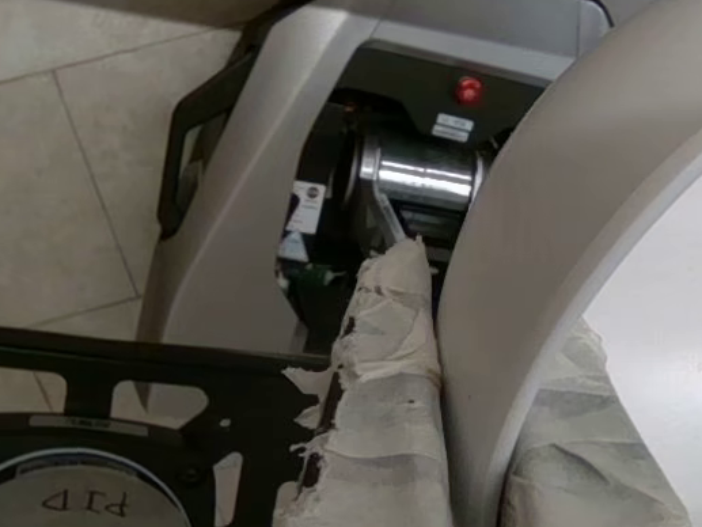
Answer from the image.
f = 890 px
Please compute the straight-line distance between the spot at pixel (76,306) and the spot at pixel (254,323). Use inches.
13.7 inches
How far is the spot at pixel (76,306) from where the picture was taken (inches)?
49.3 inches
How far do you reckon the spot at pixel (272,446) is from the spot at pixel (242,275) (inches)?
26.3 inches
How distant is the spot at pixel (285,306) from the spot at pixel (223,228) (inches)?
4.8 inches
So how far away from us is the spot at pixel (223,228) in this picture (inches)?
38.3 inches
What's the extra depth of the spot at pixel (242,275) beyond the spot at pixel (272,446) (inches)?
26.0 inches
